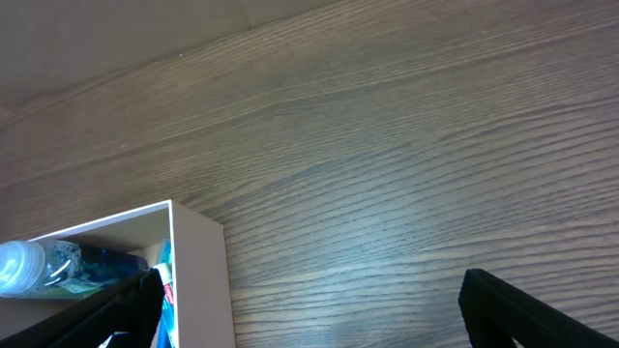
camera to the spot at pixel <26, 37> distance pls
Measure in meters. Leave out the unit.

0.429

The spot at pixel <47, 80> is it farther from camera than the spot at pixel <512, 62>?

Yes.

Distance of the spot at pixel <47, 80> relative to the spot at pixel <512, 62>, in meters? Leave out the unit.

0.676

